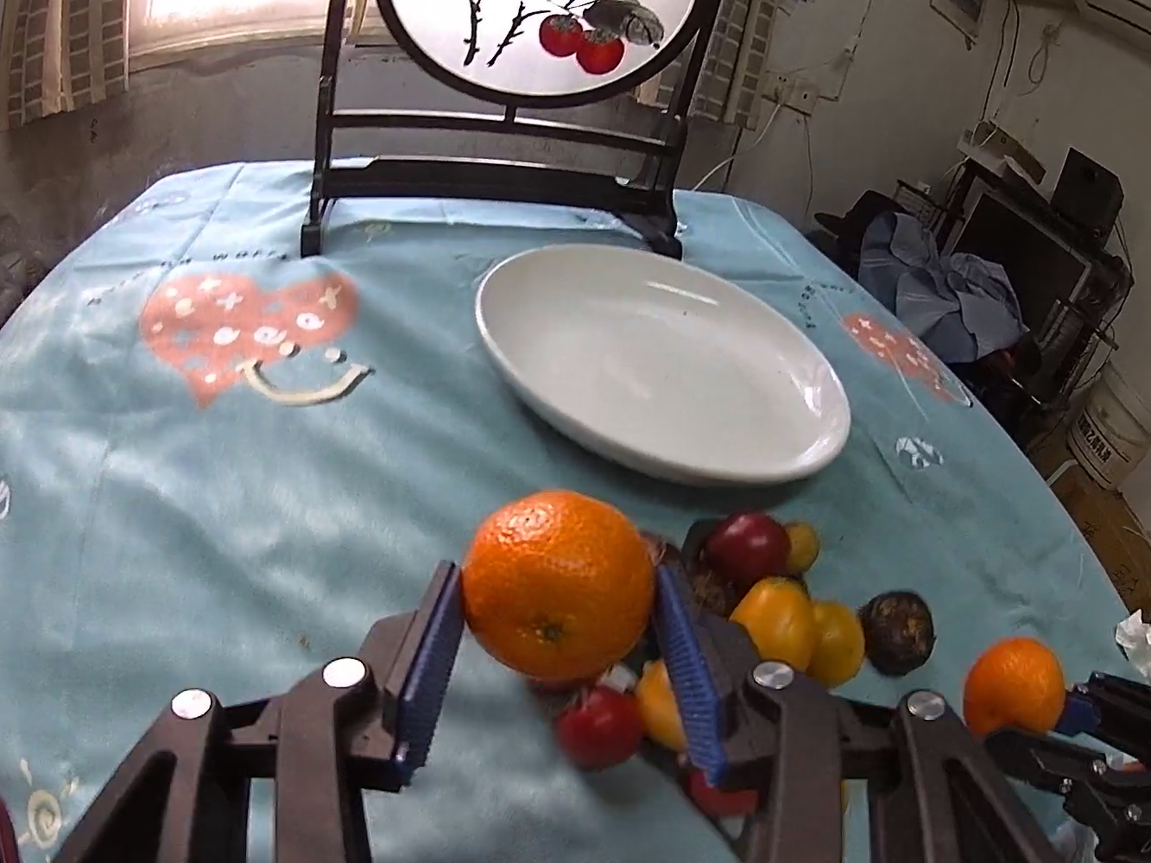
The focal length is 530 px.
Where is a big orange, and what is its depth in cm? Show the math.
Position in the image: (559, 569)
Opposite edges: (462, 586), (653, 586)
Apparent size = 653 − 462 = 191 px
True size ≈ 4.1 cm
Distance = focal length × true size ÷ apparent size = 530 × 4.1 ÷ 191 = 11.4 cm
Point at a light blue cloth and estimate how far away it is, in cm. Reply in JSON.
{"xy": [127, 546], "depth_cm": 17.3}
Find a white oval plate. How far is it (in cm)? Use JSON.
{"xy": [641, 355], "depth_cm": 35.5}
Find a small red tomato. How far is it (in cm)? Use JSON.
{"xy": [602, 729], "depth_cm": 15.6}
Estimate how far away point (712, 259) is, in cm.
52.6
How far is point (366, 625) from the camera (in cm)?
18.6
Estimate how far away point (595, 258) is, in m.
0.409
